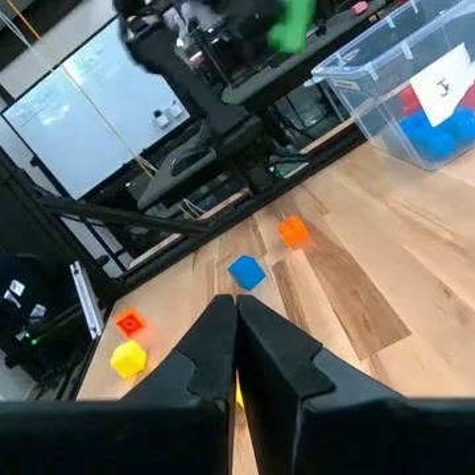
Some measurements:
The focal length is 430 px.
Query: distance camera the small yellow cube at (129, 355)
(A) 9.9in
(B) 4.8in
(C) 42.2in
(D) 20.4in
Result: D
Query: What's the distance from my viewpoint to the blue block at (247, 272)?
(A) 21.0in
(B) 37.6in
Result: A
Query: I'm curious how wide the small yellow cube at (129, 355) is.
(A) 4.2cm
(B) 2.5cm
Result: A
